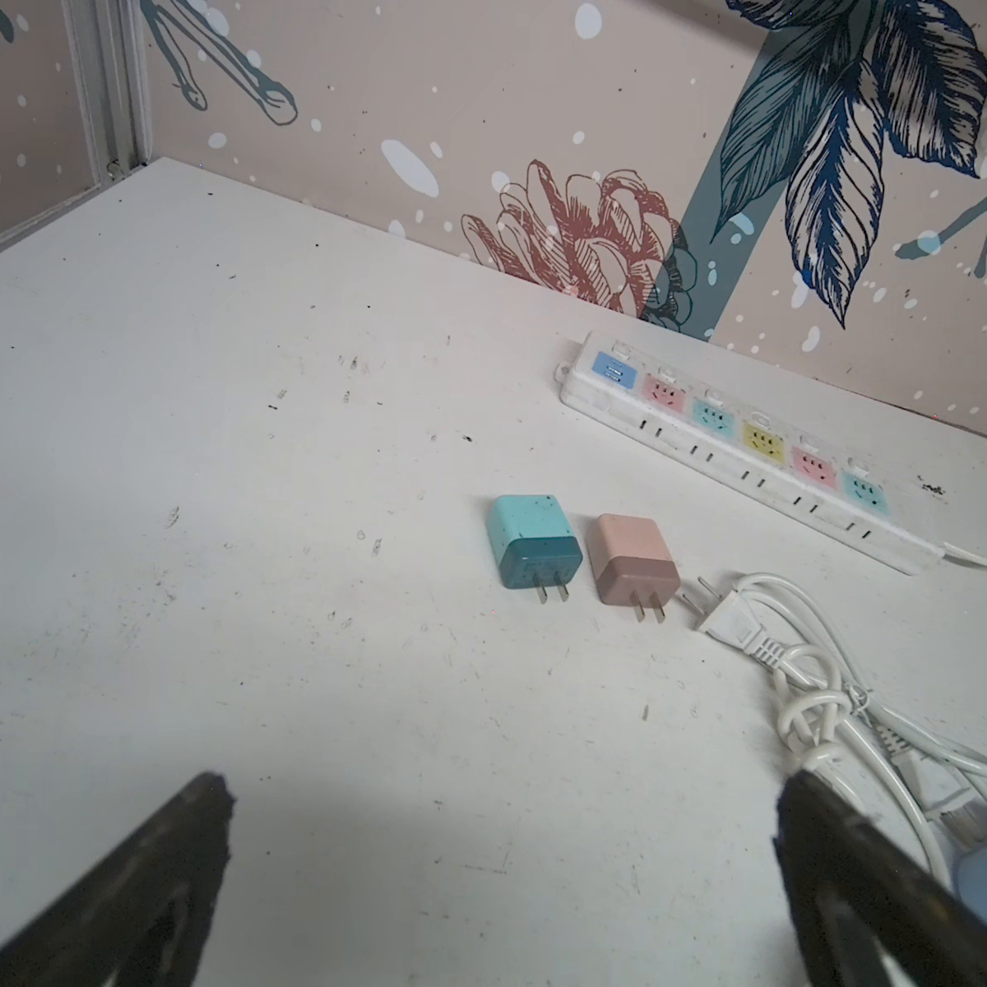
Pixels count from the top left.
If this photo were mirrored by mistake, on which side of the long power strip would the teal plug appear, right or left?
right
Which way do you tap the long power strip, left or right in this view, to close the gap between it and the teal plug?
left
